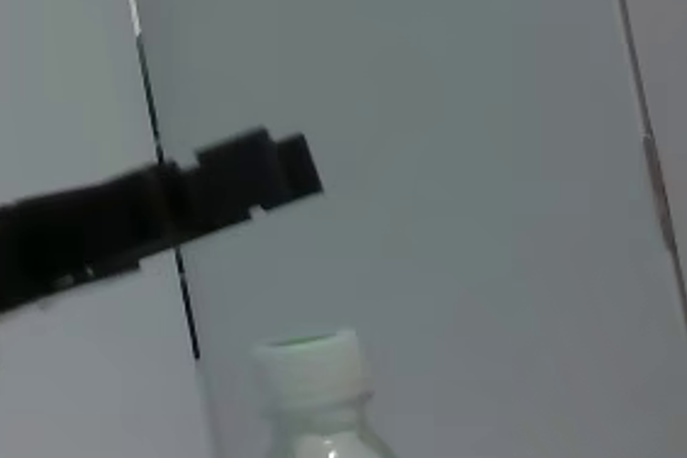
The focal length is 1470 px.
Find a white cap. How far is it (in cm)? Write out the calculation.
Pixel: (315, 369)
Opposite edges: (260, 380), (361, 362)
Size in the image = sqrt((361 - 260)**2 + (380 - 362)**2) = 103 px
Real size ~ 2.9 cm
Depth = focal length * real size / size in the image = 1470 * 2.9 / 103 = 41.4 cm
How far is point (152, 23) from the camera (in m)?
0.951
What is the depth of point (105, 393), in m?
0.912
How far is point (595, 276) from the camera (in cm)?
65.5
